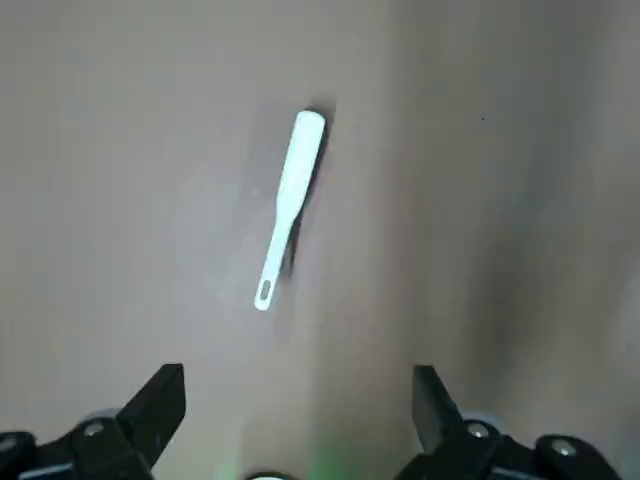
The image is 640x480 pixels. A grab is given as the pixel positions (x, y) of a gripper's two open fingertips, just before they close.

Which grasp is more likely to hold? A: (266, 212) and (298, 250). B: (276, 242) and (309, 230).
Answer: A

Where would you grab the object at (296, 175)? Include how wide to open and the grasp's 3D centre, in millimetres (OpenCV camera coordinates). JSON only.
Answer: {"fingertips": [[270, 204], [305, 213]], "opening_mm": 53, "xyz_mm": [-49, -53, 568]}

